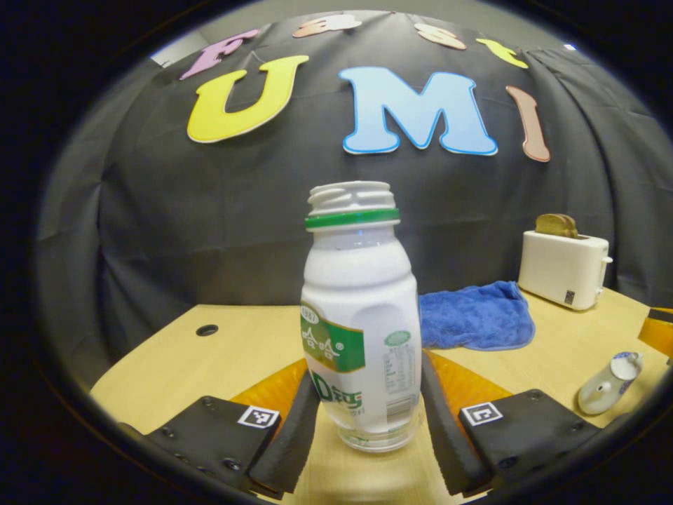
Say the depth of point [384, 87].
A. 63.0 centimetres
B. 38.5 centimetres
B.
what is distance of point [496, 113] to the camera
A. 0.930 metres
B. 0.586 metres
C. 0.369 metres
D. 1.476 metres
C.
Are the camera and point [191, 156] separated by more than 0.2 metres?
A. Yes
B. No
A.
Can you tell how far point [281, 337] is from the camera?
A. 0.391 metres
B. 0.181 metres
A.
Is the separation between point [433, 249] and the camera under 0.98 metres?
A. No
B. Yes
B.
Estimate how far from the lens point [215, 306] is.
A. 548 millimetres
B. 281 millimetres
A.
